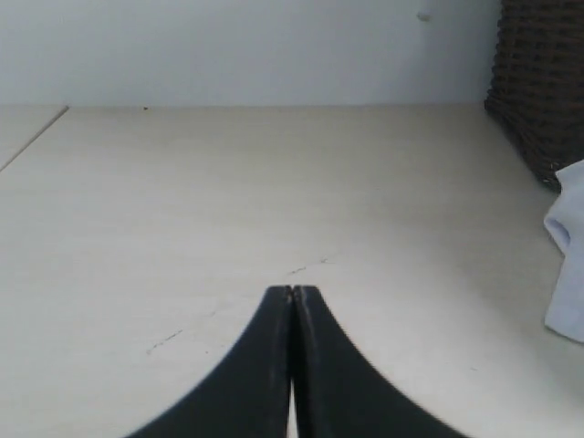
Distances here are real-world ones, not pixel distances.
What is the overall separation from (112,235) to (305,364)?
383 millimetres

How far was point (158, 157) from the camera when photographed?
21.74 inches

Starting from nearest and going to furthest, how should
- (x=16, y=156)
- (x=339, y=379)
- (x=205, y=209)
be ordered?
(x=339, y=379), (x=205, y=209), (x=16, y=156)

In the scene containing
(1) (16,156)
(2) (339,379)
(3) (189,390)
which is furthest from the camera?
(1) (16,156)

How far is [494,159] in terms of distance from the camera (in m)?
0.523

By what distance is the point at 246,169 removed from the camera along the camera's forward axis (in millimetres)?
522

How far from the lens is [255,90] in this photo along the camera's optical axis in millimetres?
669

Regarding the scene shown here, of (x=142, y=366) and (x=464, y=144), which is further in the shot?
(x=464, y=144)

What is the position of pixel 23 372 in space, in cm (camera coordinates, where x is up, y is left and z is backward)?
(-11.6, 17.9, -30.4)

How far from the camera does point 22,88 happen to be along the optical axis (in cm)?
68.9

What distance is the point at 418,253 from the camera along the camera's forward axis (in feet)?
1.283

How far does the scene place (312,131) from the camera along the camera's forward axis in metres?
0.599

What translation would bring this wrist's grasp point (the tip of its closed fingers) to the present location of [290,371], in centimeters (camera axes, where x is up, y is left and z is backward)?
(-0.6, 0.2, 2.1)

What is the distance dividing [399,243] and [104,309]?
0.251m

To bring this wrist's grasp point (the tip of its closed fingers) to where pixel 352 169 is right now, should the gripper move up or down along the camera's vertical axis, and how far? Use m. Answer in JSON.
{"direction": "up", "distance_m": 0.066}

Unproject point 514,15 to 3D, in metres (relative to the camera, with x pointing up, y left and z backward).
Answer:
(0.212, -0.260, -0.527)

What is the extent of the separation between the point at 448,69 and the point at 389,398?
0.640 meters

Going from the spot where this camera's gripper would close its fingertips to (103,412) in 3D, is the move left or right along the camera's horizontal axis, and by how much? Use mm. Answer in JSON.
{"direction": "left", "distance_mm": 116}

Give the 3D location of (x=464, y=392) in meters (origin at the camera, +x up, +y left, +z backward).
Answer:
(-0.121, -0.108, -0.282)

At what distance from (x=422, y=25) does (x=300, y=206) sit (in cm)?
32.6

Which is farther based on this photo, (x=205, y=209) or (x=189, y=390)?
(x=205, y=209)

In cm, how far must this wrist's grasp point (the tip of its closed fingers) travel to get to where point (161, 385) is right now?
21.2

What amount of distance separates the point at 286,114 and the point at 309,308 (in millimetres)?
571

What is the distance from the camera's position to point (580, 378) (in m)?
0.288

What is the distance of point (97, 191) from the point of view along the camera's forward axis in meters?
0.492

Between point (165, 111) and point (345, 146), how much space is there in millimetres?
284

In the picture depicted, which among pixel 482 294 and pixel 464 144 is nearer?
pixel 482 294
